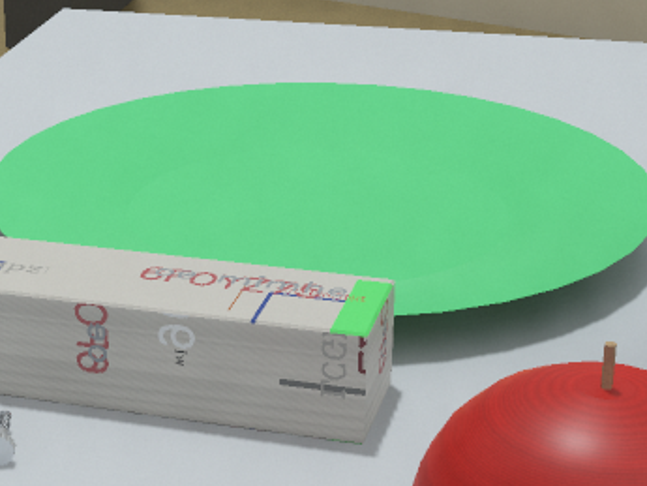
How far does point 156,246 lie from the point of view of this shot (centimetres)?
Answer:
The camera is 63.6 centimeters from point 156,246.
Next, the distance between point 156,246 and the box located at 109,329. In centimetres, please.
Answer:
It comes to 12.4 centimeters.
Give the depth of the box located at 109,329 relative to the camera. In centimetres, please.
Answer:
Looks like 51.5 centimeters.
